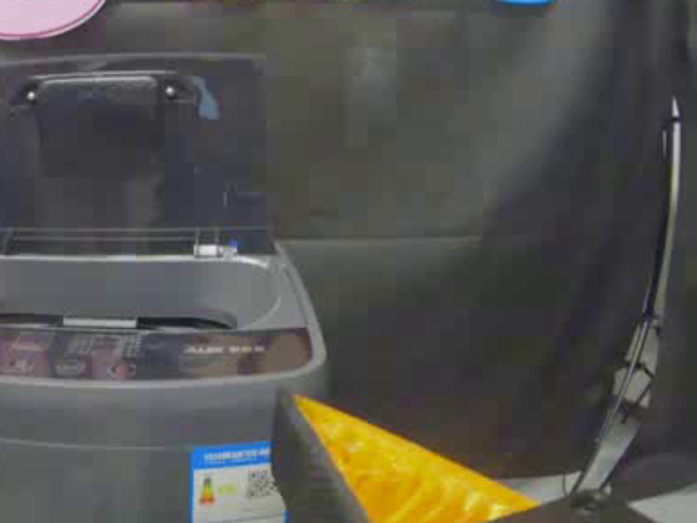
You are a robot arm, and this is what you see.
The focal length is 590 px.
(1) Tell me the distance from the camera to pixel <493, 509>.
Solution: ~4.2 inches
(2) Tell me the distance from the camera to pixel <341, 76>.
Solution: ~31.1 inches
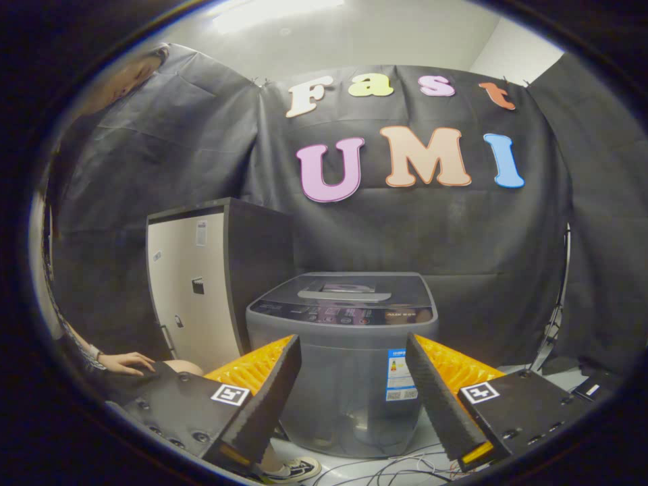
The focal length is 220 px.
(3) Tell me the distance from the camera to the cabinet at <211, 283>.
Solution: ~17.5 inches
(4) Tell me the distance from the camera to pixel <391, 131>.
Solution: ~30.6 inches
